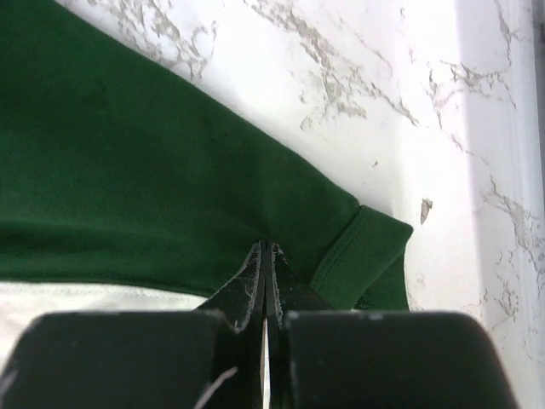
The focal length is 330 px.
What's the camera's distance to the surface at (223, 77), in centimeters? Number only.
14.6
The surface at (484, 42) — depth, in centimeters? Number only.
16.9
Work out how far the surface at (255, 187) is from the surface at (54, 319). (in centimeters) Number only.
11.7
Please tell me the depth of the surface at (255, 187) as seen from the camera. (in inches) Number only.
5.8
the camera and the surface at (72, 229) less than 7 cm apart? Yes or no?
no
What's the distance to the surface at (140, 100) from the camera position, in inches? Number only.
5.3
